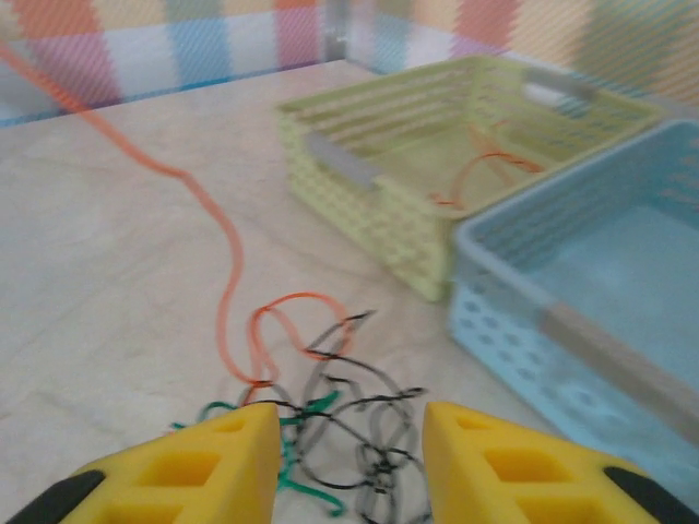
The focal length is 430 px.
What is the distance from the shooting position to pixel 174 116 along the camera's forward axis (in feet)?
1.78

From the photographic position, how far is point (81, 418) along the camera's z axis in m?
0.23

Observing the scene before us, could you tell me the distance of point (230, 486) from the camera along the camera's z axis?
0.06 meters

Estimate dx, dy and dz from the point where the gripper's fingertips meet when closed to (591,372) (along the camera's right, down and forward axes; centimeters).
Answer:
(10.8, 1.3, 9.5)

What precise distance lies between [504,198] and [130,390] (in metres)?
0.25

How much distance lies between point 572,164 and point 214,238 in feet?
0.91

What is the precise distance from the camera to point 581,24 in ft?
1.49

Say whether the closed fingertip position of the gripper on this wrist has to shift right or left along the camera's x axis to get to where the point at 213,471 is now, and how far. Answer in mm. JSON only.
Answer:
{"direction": "left", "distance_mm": 21}

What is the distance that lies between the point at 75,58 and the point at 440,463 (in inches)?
26.97

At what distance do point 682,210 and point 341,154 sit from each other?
314 millimetres

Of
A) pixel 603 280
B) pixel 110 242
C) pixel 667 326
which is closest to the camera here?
pixel 667 326

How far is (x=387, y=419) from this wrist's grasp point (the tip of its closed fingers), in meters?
0.16

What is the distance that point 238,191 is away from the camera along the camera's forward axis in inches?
16.24

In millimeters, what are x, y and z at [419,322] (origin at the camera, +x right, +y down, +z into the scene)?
(51, 40, 293)

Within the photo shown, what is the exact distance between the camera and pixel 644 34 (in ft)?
1.36

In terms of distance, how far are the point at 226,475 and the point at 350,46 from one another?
81.6cm

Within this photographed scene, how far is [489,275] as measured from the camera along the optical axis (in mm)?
215

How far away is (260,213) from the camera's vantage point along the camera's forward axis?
1.267 ft

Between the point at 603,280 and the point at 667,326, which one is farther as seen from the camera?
the point at 603,280

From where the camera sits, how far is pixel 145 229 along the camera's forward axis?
36.4 centimetres

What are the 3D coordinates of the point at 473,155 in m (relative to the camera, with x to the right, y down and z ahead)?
(0.142, -0.119, 0.471)

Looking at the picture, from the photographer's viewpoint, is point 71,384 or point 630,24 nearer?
point 71,384

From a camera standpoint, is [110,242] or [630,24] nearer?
[110,242]

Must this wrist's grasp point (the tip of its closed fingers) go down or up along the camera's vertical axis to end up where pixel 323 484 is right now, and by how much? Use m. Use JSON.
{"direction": "down", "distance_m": 0.075}

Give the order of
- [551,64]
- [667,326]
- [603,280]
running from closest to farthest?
[667,326] → [603,280] → [551,64]

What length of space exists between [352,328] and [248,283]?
0.09m

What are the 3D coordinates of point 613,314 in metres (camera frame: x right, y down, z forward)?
(0.188, 0.036, 0.298)
